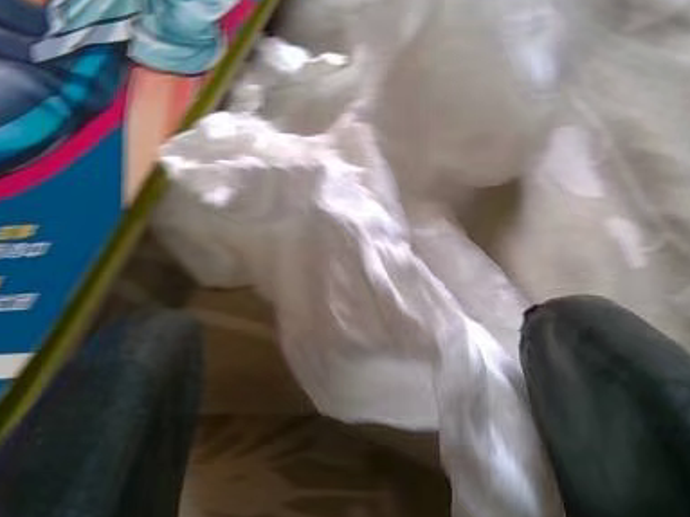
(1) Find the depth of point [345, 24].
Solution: Roughly 16.1 centimetres
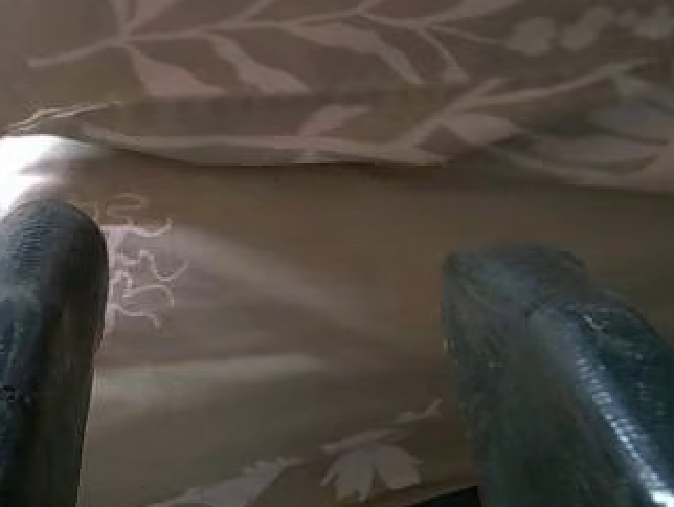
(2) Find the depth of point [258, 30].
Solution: Roughly 29.1 centimetres
